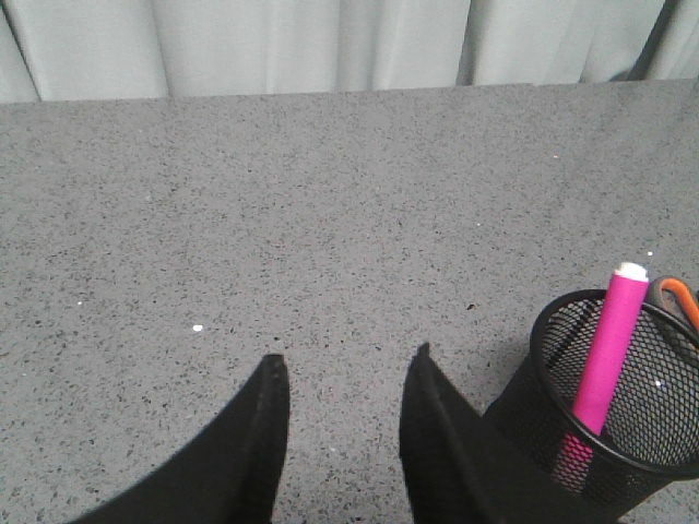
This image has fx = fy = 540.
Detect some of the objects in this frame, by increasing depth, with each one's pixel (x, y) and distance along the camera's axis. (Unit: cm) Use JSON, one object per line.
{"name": "pink marker", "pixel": [625, 295], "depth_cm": 24.0}
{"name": "black mesh pen holder", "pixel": [649, 440], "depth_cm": 27.6}
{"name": "orange scissors", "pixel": [671, 294], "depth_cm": 39.9}

